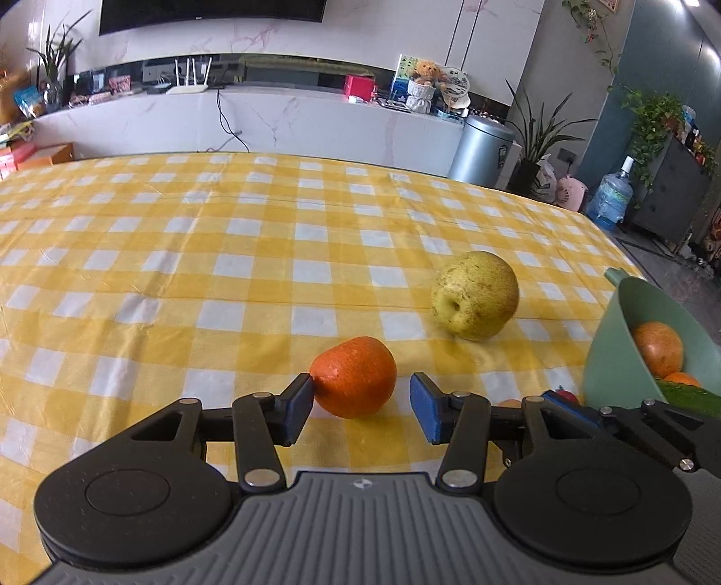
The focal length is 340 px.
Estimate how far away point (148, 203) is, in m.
0.291
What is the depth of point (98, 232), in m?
0.243
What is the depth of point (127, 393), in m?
0.150
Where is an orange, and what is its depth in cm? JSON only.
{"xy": [354, 376], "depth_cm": 15.4}
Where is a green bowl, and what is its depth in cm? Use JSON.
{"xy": [617, 378], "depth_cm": 15.8}
